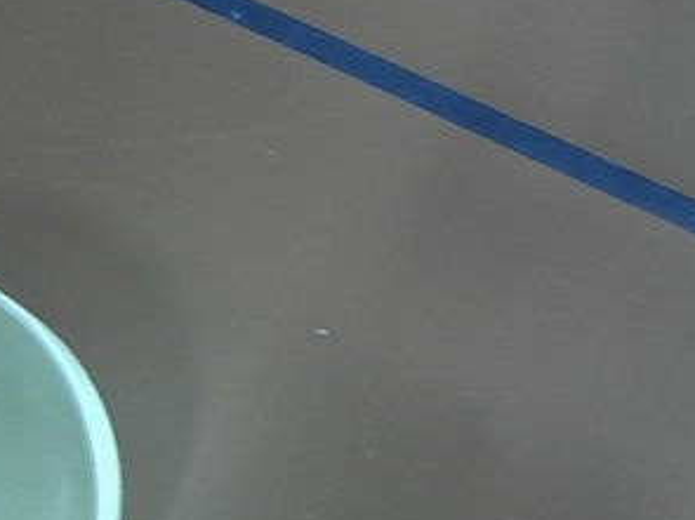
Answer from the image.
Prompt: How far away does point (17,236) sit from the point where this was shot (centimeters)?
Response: I'd estimate 35.4 centimeters.

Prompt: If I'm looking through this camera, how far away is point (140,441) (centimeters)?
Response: About 33.9 centimeters from the camera.

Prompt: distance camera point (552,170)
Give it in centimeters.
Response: 32.4 centimeters or so.

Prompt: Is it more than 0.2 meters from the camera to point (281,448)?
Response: Yes

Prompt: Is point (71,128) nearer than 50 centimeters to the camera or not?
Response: Yes

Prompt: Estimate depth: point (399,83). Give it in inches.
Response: The camera is 13.2 inches from point (399,83).

